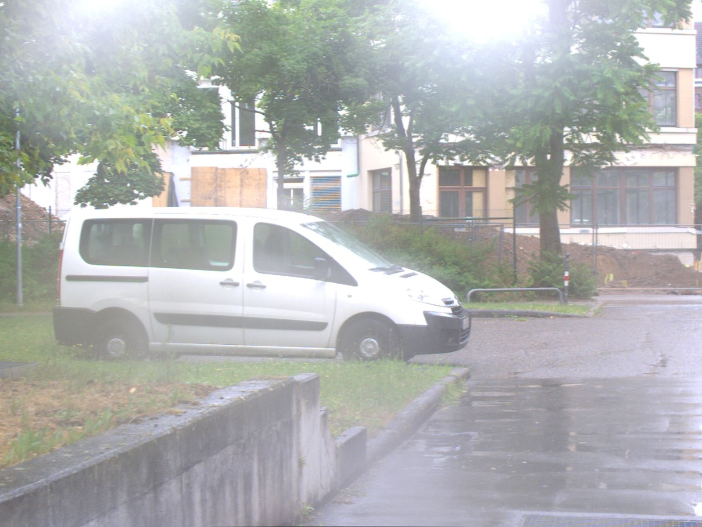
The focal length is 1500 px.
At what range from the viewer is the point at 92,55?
31.0 feet

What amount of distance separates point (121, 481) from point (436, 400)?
8.56 metres

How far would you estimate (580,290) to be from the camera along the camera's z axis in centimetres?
3081

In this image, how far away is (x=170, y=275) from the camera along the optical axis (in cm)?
1727

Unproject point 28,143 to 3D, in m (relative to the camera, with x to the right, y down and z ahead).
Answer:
(-2.30, -0.85, 10.70)

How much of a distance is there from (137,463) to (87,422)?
0.81 metres

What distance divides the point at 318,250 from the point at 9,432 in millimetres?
11067

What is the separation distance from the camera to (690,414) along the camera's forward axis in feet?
43.2

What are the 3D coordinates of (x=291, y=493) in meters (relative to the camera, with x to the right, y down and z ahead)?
(-0.31, 1.17, 7.72)

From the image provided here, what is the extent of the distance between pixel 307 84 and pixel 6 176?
2758 centimetres

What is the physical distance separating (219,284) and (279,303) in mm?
739

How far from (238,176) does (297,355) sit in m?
51.3

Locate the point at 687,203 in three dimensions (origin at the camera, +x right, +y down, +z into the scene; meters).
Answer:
(14.38, -2.53, 64.44)

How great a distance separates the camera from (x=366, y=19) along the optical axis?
4173 centimetres

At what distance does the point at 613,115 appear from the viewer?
31.3m

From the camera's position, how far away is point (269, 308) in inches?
671

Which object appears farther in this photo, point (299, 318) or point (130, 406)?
point (299, 318)

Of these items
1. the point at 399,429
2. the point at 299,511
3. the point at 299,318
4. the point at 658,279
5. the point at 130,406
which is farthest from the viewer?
the point at 658,279

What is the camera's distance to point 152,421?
648 centimetres

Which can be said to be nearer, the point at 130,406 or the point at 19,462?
the point at 19,462

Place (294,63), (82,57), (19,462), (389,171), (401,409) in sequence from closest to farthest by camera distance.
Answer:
(19,462) → (82,57) → (401,409) → (294,63) → (389,171)

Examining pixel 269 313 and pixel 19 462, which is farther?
pixel 269 313

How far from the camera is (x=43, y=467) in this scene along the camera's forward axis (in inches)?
207
